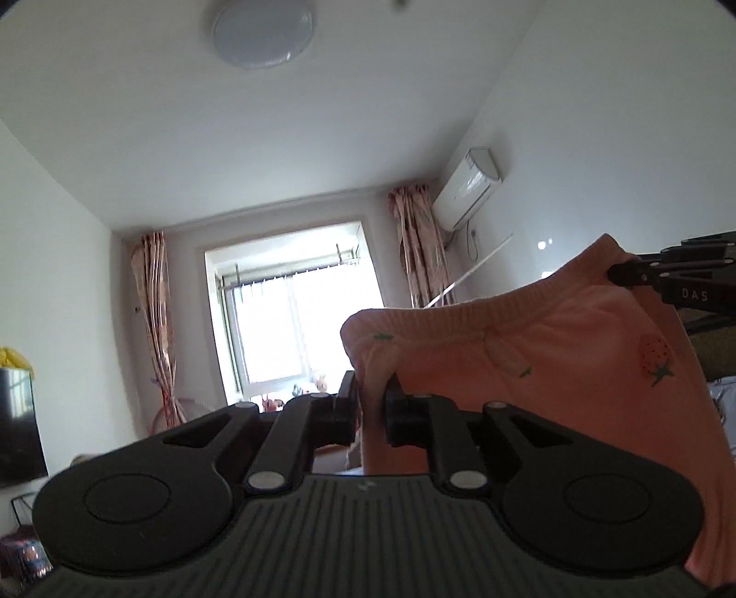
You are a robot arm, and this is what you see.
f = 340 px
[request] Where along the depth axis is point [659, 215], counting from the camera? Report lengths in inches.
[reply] 41.6 in
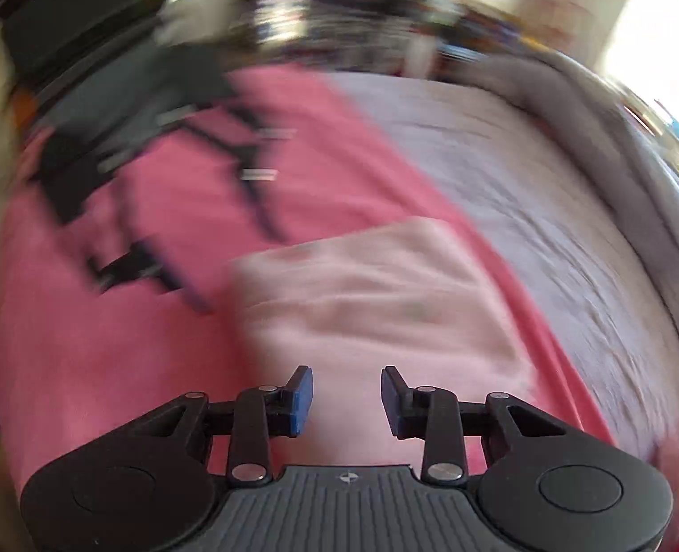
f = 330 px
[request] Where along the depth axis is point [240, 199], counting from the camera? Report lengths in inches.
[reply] 11.9 in
